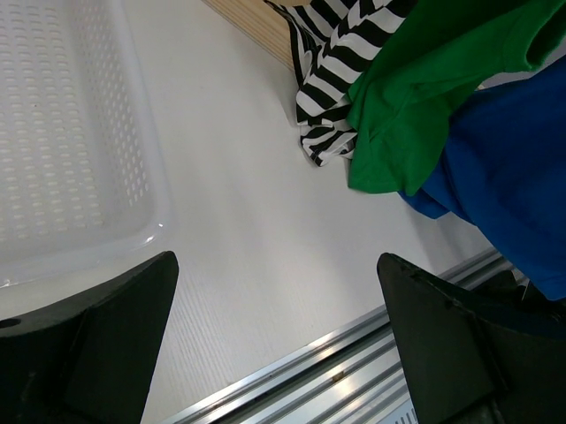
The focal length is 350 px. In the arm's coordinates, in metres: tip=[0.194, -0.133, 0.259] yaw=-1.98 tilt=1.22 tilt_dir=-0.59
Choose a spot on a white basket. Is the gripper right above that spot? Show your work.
White basket: pixel (85, 189)
Going straight down, the gripper lands at: (173, 296)
Offset right in the image ≈ -0.099 m
Offset up in the image ≈ 0.101 m
Image right, in the arm's axes = (cos(yaw), sin(yaw)) = (cos(-1.98), sin(-1.98)) = (-0.398, -0.917)
Image up, in the arm's axes = (-sin(yaw), cos(yaw)) = (0.917, -0.398)
Move = offset right × image right + offset up × image up = -0.099 × (-0.398, -0.917) + 0.101 × (0.917, -0.398) = (0.132, 0.051) m
Goal = tip + move = (0.194, -0.133) + (0.132, 0.051) = (0.326, -0.082) m
Length of the move = √(0.132² + 0.051²) = 0.142 m
Lined up (within 0.02 m)? 0.142 ≥ 0.02, so no
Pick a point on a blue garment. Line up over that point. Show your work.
Blue garment: pixel (498, 176)
Going straight down, the gripper lands at: (173, 296)
Offset right in the image ≈ 0.379 m
Offset up in the image ≈ 0.165 m
Image right, in the arm's axes = (cos(yaw), sin(yaw)) = (cos(-1.98), sin(-1.98)) = (-0.398, -0.917)
Image up, in the arm's axes = (-sin(yaw), cos(yaw)) = (0.917, -0.398)
Move = offset right × image right + offset up × image up = 0.379 × (-0.398, -0.917) + 0.165 × (0.917, -0.398) = (0.000, -0.413) m
Goal = tip + move = (0.194, -0.133) + (0.000, -0.413) = (0.194, -0.546) m
Length of the move = √(0.000² + (-0.413)²) = 0.413 m
Lined up before the move (within 0.02 m)? 0.413 ≥ 0.02, so no
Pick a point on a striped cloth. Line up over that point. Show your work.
Striped cloth: pixel (339, 35)
Going straight down, the gripper lands at: (173, 296)
Offset right in the image ≈ 0.117 m
Offset up in the image ≈ 0.269 m
Image right, in the arm's axes = (cos(yaw), sin(yaw)) = (cos(-1.98), sin(-1.98)) = (-0.398, -0.917)
Image up, in the arm's axes = (-sin(yaw), cos(yaw)) = (0.917, -0.398)
Move = offset right × image right + offset up × image up = 0.117 × (-0.398, -0.917) + 0.269 × (0.917, -0.398) = (0.200, -0.214) m
Goal = tip + move = (0.194, -0.133) + (0.200, -0.214) = (0.394, -0.347) m
Length of the move = √(0.200² + (-0.214)²) = 0.293 m
Lined up before the move (within 0.02 m)? 0.293 ≥ 0.02, so no
